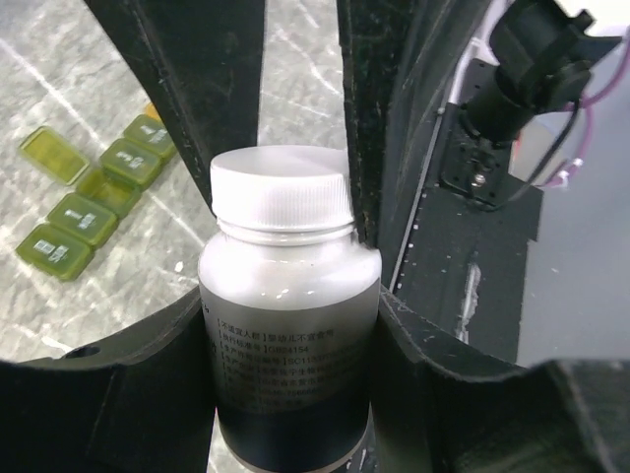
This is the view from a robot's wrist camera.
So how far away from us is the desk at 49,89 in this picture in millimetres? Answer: 342
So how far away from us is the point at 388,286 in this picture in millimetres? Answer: 333
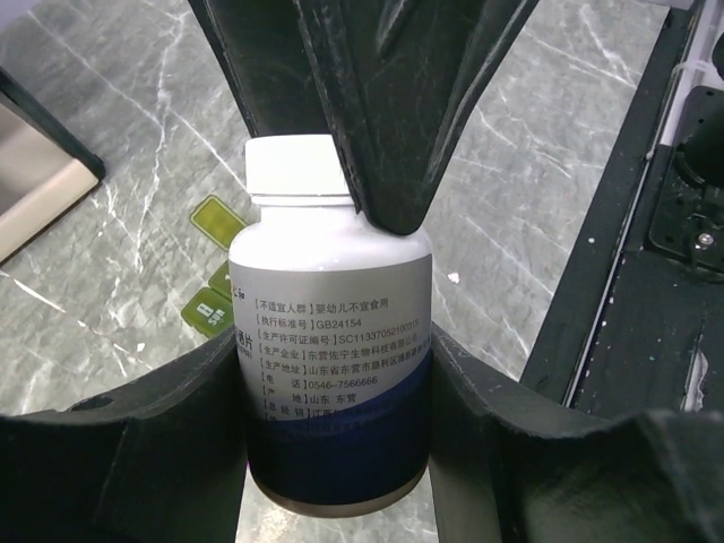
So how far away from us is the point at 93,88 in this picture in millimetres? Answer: 476
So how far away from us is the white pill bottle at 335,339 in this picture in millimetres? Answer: 90
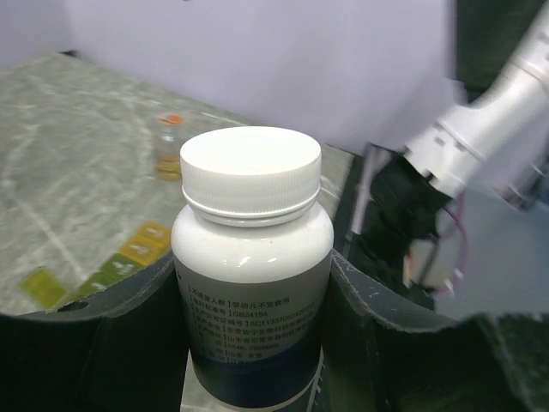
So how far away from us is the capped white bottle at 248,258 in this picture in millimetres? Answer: 84
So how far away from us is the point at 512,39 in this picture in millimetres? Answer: 100
